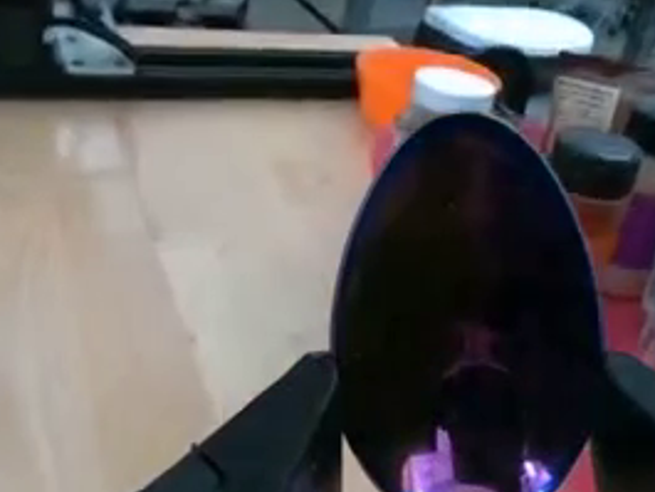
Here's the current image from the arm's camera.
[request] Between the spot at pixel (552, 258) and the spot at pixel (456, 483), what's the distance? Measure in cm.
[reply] 3
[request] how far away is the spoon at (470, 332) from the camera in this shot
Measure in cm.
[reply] 10
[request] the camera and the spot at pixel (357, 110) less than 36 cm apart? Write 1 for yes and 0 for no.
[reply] 0
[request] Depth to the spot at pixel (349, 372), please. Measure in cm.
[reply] 10
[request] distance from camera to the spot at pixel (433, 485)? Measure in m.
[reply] 0.10
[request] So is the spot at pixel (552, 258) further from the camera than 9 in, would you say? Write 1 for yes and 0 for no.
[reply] 0
